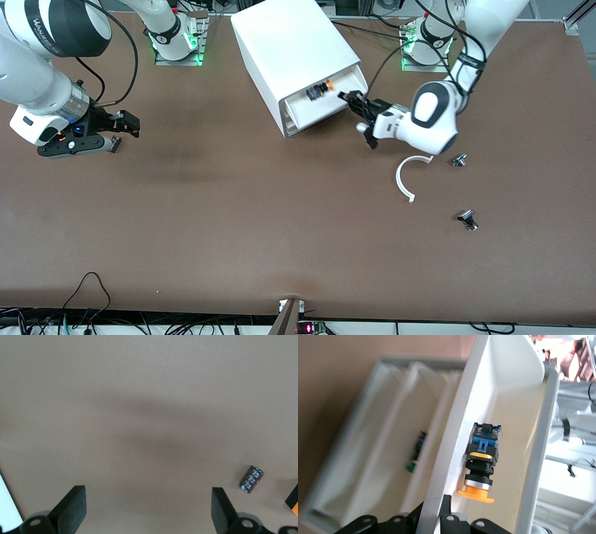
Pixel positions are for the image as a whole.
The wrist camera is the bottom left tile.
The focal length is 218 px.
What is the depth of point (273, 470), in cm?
52.7
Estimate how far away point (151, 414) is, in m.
0.497
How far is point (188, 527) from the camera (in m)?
0.557
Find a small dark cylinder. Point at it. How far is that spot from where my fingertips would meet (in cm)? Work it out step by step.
Where the fingertips would meet: pixel (150, 492), depth ≈ 16.4 cm
Small dark cylinder: pixel (251, 479), depth ≈ 50.6 cm
Ahead = object depth − fingertip depth = 50.6 − 16.4 = 34.2 cm
Right of the fingertips ≈ 21.4 cm
Down from the fingertips ≈ 9.4 cm
Straight-line distance = √(ahead² + right² + down²) = √(34.2² + 21.4² + 9.4²) = 41.4 cm
